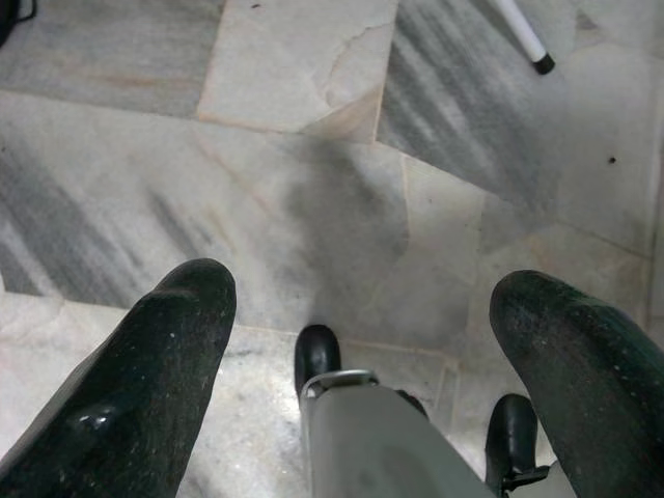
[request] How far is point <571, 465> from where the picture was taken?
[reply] approximately 2.9 inches
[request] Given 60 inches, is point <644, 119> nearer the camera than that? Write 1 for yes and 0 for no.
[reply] 1
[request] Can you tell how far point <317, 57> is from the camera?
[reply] approximately 27.7 inches
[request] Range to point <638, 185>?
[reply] approximately 28.0 inches
